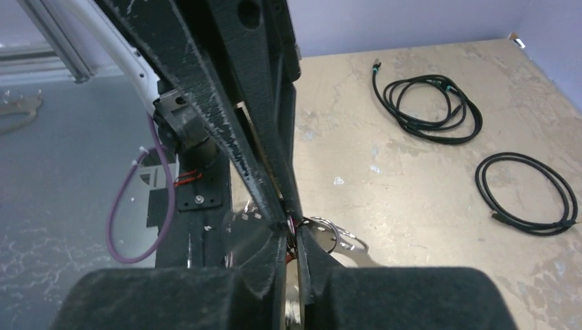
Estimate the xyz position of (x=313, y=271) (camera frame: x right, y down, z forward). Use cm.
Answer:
(0.5, 2.9, 8.4)

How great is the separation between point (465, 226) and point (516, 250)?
75mm

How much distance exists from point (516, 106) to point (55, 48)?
36.54 inches

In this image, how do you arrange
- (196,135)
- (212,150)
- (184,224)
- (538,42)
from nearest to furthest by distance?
(196,135)
(184,224)
(212,150)
(538,42)

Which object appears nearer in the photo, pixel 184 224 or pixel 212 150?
pixel 184 224

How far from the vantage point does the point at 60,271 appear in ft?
1.35

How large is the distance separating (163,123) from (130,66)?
80mm

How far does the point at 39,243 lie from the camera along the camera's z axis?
17.11 inches

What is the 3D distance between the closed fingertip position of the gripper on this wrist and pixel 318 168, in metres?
0.37

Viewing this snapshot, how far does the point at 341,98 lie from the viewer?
2.011 feet

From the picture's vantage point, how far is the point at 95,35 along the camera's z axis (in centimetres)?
36.5

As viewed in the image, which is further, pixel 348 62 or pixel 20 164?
pixel 348 62

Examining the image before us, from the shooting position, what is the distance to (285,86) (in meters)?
0.16

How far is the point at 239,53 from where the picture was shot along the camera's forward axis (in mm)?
106

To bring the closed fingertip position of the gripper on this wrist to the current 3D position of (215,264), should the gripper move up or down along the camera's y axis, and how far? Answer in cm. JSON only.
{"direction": "down", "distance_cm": 10.9}

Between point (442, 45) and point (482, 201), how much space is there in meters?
0.43

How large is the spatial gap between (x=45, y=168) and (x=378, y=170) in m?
0.57

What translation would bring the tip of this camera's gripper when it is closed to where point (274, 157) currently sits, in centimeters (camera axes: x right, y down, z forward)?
(-0.7, -3.1, -3.2)

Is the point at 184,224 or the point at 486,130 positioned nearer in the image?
the point at 184,224

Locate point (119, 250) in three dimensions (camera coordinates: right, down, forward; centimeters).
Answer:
(-25.9, 11.8, 43.0)

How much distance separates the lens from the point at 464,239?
17.64 inches

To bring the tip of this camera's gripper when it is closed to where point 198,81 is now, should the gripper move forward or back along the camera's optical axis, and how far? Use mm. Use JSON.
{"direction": "back", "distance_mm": 42}

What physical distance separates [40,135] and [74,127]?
0.193ft

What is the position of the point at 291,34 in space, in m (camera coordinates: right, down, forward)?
(-0.003, -0.065, 0.145)

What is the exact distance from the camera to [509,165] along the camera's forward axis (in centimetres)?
52.4

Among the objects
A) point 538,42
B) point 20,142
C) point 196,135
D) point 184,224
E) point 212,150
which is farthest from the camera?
point 538,42

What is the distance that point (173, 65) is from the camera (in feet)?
0.34
